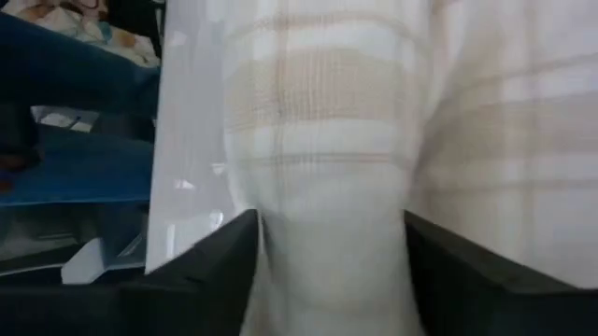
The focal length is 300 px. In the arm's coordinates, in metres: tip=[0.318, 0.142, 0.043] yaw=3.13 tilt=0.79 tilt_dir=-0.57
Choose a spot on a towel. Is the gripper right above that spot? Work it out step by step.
Towel: pixel (318, 140)
Where the gripper would land: (328, 221)
Offset right in the image: about 0.007 m, ignoring height (the point only appears left of the landing spot because of the viewpoint)
Offset up in the image: about 0.028 m
Image right, in the arm's axes = (cos(yaw), sin(yaw)) = (cos(3.13), sin(3.13)) = (-1.000, 0.012)
Image up, in the arm's axes = (-sin(yaw), cos(yaw)) = (-0.012, -1.000)
Move = offset right * image right + offset up * image up = 0.007 * (-1.000, 0.012) + 0.028 * (-0.012, -1.000) = (-0.007, -0.028) m
Goal = tip + move = (0.318, 0.142) + (-0.007, -0.028) = (0.311, 0.114) m
Distance to move = sqrt((-0.007)^2 + (-0.028)^2) = 0.029 m
Lined up (within 0.02 m)? 0.029 >= 0.02, so no
